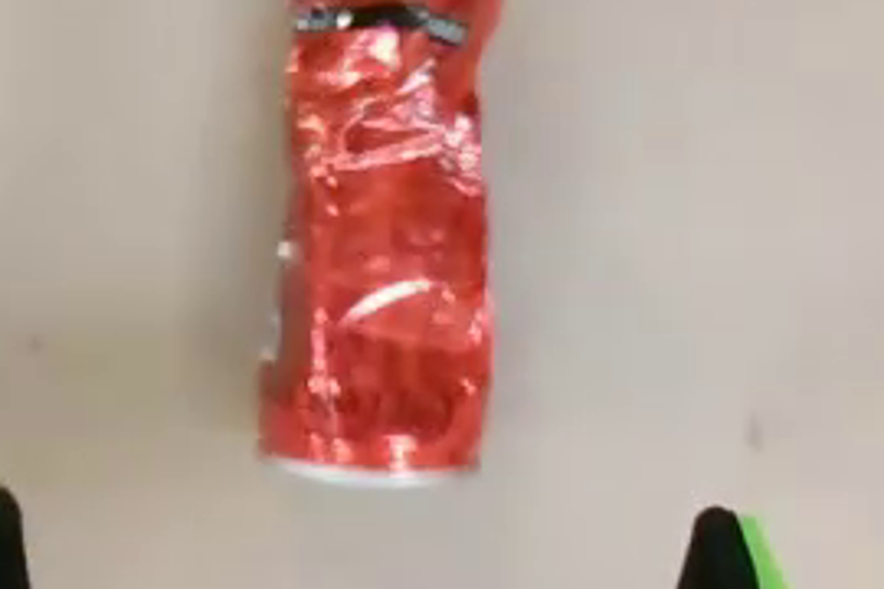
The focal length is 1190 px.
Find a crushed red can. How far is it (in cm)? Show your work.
Position in the image: (378, 361)
Edge pixels: (292, 181), (485, 193)
Apparent size = √((485 - 292)² + (193 - 181)²) = 193 px
True size ≈ 4.2 cm
Depth = focal length · true size / apparent size = 1190 · 4.2 / 193 = 25.9 cm
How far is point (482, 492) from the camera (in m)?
0.299
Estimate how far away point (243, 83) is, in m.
0.292
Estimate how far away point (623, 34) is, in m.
0.299
